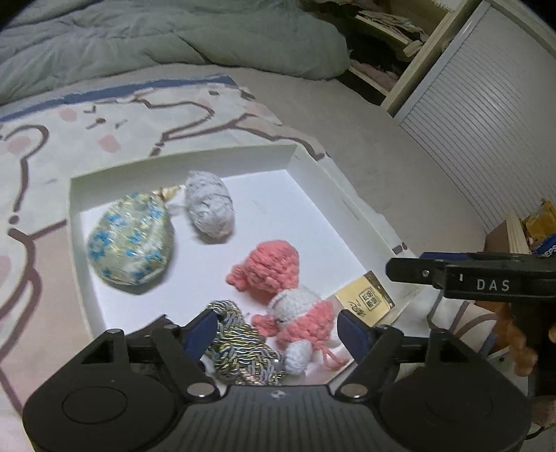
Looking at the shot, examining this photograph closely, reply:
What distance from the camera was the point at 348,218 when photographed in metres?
0.342

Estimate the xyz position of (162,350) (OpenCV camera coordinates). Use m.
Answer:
(-0.039, 0.033, 0.078)

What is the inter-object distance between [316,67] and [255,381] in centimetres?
105.8

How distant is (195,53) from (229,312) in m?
0.732

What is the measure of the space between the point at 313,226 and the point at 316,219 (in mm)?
16

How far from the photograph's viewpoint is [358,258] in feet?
1.136

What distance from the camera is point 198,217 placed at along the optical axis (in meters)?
0.252

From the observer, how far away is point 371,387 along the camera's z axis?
0.204 ft

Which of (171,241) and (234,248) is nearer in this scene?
(171,241)

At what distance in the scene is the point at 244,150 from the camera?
32.4cm

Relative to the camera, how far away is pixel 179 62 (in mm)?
544

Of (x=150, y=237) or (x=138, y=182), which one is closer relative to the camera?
(x=150, y=237)

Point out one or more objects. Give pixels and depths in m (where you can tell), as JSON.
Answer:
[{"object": "white slatted cabinet", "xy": [486, 122]}, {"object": "floral brocade pouch", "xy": [132, 240], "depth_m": 0.205}, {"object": "gold packet", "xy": [364, 301], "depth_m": 0.270}, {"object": "white shallow box", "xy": [312, 174], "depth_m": 0.368}]

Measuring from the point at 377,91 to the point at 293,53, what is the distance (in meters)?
0.419

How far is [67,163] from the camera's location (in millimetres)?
246

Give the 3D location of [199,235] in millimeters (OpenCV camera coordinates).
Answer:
(-84, -20, 271)

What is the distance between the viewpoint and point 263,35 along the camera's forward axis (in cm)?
67.2

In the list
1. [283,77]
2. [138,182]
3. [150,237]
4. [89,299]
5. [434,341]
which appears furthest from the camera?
[283,77]
